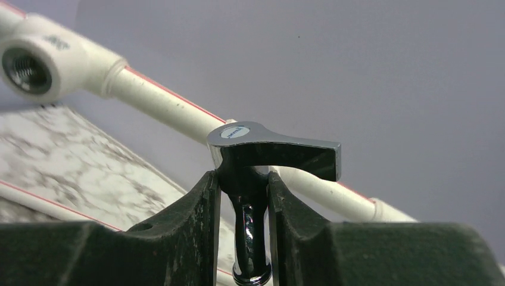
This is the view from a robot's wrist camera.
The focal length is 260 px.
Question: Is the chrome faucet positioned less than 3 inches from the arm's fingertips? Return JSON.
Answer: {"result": true}

